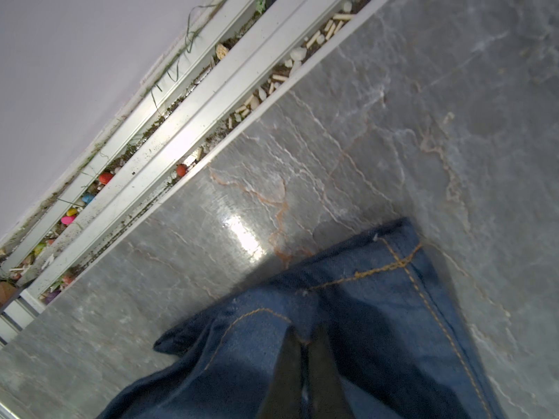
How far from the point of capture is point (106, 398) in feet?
0.650

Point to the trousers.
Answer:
(377, 301)

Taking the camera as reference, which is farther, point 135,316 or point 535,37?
point 135,316

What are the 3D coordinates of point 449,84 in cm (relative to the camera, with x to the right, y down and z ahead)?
(6.7, -4.6, 8.7)

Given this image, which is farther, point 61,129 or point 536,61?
point 61,129

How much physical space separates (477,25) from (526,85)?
2.9 cm

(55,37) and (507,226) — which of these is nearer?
(507,226)

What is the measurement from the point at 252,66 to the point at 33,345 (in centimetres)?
24.8

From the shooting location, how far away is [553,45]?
0.250ft

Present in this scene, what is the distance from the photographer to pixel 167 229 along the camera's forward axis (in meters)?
0.136

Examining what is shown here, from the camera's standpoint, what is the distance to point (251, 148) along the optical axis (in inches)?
4.41

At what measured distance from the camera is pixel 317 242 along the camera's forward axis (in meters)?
0.119

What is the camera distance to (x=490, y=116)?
0.087 meters

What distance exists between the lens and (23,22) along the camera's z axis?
0.161 m

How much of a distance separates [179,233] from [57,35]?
0.144 m

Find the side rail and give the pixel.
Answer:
[163,145]

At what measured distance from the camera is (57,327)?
183 mm

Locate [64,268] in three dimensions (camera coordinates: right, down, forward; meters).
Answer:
(-0.158, 0.041, 0.189)

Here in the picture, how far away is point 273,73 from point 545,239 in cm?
14.8
